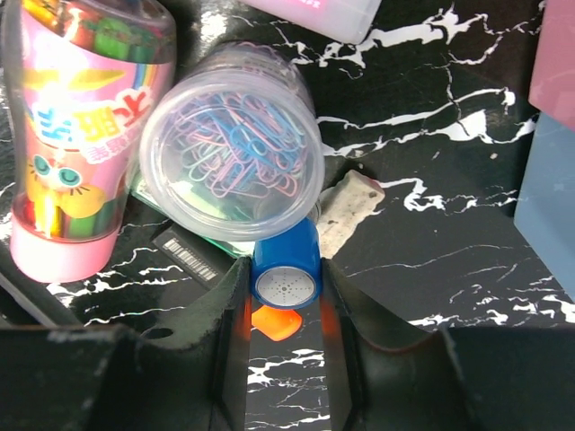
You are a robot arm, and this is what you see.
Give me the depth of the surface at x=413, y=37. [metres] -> 0.140 metres
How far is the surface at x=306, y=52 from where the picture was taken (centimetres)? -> 14.2 centimetres
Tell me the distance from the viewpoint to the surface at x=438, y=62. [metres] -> 0.146 metres
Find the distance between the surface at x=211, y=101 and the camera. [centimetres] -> 10.9 centimetres
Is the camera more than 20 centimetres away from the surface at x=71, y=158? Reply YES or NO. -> NO
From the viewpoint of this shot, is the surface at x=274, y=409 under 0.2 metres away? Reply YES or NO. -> NO
